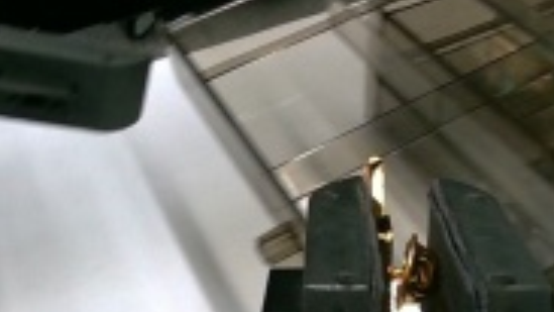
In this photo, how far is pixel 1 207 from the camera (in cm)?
31.4

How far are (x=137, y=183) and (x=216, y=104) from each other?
4.80 inches

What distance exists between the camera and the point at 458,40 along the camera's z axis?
0.237m

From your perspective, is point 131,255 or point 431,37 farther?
point 131,255

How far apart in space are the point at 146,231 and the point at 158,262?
0.019 m

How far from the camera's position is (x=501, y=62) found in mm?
220

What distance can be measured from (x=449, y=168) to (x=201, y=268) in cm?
11.1

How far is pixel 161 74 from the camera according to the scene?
378mm

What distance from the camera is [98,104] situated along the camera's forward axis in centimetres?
17.5

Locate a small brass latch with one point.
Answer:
(407, 271)

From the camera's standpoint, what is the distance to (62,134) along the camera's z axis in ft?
1.143

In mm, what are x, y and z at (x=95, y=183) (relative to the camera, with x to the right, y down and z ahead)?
(-84, 13, 319)

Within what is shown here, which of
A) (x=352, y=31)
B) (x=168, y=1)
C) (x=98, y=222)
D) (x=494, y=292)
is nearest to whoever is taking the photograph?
(x=494, y=292)

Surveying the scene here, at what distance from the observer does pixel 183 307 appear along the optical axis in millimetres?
264

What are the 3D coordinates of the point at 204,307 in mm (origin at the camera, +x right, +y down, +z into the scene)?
(-28, 60, 262)

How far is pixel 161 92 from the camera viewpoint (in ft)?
1.201

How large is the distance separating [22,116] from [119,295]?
117 millimetres

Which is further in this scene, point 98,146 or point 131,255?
point 98,146
